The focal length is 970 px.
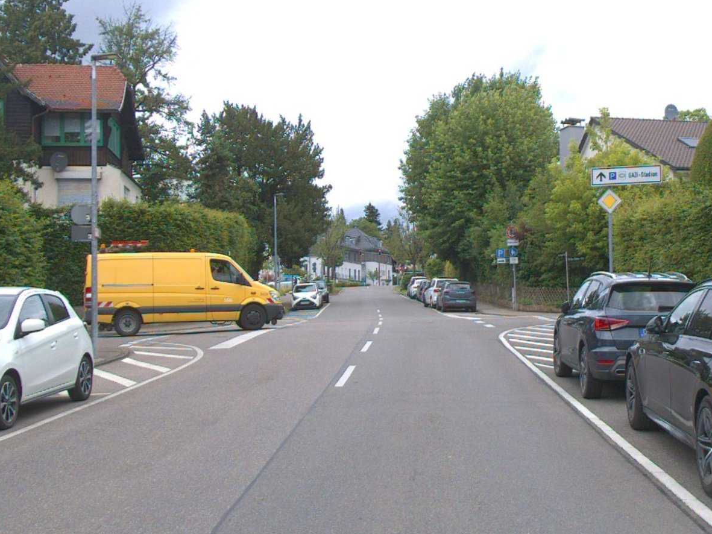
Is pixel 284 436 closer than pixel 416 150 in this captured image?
Yes

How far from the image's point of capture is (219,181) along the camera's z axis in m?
56.1

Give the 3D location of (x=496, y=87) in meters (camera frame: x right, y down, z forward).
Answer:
(9.85, -12.03, 67.82)

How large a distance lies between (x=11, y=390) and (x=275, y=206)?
155ft

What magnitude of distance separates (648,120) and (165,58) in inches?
1245

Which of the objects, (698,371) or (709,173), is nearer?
(698,371)

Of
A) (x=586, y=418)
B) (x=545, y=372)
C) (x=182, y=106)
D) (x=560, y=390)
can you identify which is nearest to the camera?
(x=586, y=418)

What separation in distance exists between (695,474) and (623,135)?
47209 mm

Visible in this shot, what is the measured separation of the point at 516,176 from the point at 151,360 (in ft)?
159

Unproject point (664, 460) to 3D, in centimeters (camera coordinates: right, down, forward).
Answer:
(261, 156, 805)

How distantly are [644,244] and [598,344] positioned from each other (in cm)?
1233

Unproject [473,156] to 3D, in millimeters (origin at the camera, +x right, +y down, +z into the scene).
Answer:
(7737, -6921, 63604)

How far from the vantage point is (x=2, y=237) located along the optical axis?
19.3 meters

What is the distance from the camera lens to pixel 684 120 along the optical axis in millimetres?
66625

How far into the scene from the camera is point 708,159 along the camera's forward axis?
59.3ft

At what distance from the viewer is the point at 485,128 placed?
62350mm

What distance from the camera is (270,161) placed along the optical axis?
61.4m

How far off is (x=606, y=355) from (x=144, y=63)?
60.7 meters

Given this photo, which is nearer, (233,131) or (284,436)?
(284,436)

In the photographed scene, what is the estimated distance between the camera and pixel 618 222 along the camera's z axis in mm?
25587

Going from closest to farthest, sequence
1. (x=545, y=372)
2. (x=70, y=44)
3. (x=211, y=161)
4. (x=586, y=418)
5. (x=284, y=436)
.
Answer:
(x=284, y=436)
(x=586, y=418)
(x=545, y=372)
(x=211, y=161)
(x=70, y=44)

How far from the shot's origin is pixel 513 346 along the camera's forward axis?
66.5 feet

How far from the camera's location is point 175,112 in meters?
68.1
